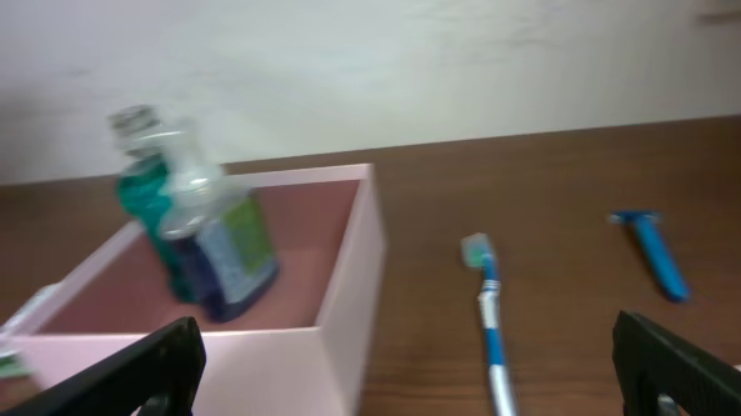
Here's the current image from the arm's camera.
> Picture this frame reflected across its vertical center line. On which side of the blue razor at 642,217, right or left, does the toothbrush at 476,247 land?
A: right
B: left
A
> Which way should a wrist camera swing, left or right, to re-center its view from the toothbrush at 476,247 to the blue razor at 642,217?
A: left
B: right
B
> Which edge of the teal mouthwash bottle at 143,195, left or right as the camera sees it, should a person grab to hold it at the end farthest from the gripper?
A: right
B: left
B
